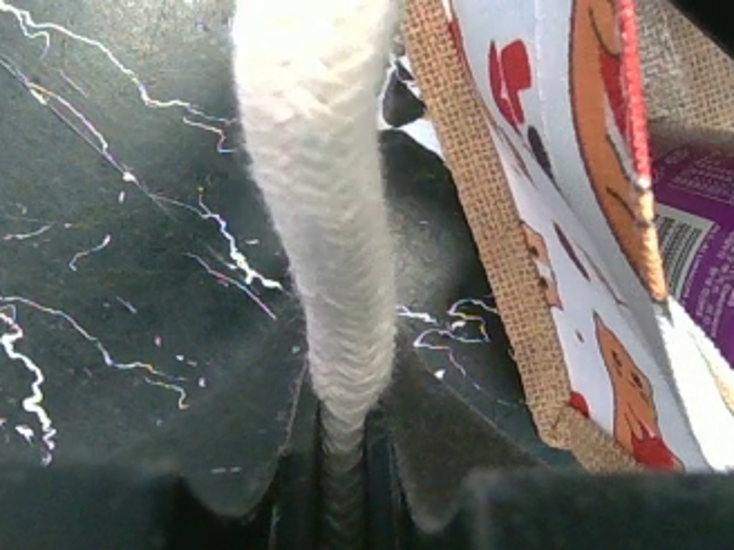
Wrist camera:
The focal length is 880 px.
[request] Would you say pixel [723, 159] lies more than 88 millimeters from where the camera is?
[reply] yes
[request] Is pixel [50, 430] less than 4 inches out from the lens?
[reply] no
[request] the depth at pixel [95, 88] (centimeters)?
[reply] About 21.6 centimeters.
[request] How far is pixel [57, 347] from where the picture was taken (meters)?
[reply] Approximately 0.231 meters.
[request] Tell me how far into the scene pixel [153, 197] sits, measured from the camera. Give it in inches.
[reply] 8.9 inches.
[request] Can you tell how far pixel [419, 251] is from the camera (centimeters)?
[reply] Approximately 24.0 centimeters.
